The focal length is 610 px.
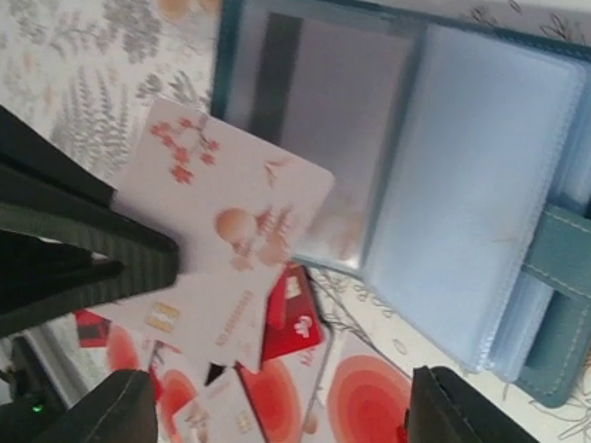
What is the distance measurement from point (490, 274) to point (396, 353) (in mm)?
68

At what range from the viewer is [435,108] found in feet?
0.638

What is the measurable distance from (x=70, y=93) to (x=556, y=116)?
1.270 ft

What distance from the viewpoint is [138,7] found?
1.187ft

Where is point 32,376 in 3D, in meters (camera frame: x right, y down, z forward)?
(-0.238, 0.139, 0.552)

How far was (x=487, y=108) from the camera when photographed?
17.8 cm

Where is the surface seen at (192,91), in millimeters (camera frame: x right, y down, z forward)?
(-56, -70, 326)

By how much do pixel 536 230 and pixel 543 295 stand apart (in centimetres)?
1.8

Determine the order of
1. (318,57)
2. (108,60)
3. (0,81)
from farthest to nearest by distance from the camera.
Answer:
(0,81), (108,60), (318,57)

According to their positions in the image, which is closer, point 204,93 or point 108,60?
point 204,93

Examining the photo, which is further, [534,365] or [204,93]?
[204,93]

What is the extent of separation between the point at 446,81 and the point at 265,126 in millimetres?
67

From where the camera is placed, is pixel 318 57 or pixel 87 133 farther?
pixel 87 133

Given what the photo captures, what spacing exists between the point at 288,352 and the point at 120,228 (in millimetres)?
129

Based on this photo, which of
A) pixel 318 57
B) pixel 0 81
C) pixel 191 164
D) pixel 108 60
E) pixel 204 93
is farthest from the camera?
pixel 0 81

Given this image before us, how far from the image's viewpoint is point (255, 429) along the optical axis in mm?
307

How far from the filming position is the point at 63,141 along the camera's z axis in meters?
0.476

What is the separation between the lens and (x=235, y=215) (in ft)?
0.580

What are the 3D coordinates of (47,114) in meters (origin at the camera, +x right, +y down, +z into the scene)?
(-0.206, -0.089, 0.496)

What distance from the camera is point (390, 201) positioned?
0.216 metres

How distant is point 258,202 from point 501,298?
0.076m

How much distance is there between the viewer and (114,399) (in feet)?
0.268

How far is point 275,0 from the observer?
20.5 cm
